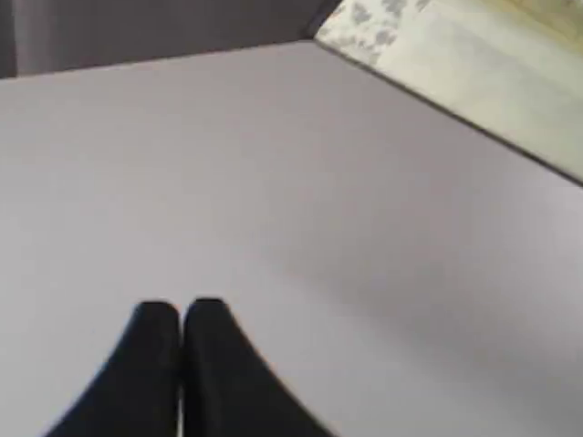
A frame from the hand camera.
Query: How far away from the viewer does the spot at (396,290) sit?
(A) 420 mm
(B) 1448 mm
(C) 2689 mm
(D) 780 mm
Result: A
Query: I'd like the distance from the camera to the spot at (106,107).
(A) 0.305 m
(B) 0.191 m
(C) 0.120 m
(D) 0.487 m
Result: D
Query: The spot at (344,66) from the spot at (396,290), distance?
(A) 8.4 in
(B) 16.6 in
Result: A
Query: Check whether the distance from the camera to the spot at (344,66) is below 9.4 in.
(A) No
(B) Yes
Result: A
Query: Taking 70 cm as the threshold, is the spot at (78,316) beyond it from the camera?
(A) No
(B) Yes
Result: A
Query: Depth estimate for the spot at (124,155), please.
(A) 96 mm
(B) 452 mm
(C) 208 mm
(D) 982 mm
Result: B
